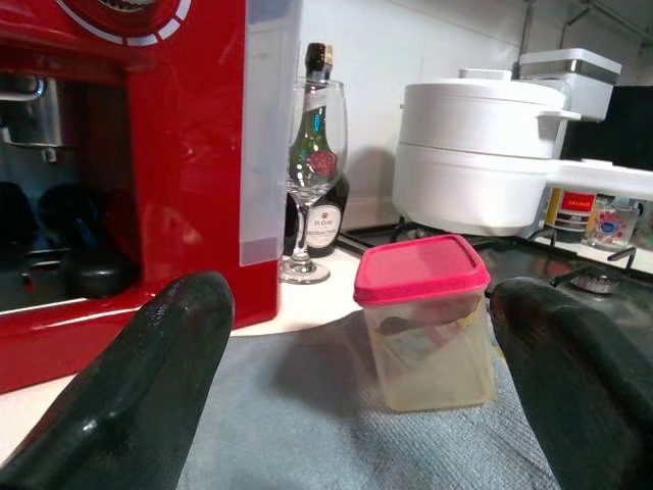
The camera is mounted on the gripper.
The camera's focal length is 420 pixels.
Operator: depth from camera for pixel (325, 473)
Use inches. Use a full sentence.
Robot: The depth of pixel (325, 473) is 7.4 inches.
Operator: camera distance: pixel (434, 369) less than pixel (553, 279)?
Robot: Yes.
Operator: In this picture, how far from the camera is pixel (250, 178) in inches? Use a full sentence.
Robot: The z-distance from the camera to pixel (250, 178) is 11.6 inches.
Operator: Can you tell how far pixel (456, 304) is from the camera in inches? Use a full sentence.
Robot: The camera sees pixel (456, 304) at a depth of 7.3 inches.
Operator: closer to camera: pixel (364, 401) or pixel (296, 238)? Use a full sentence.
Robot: Of pixel (364, 401) and pixel (296, 238), the one in front from the camera's view is pixel (364, 401).
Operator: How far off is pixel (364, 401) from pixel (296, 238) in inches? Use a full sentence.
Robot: The estimated distance from pixel (364, 401) to pixel (296, 238) is 10.2 inches.
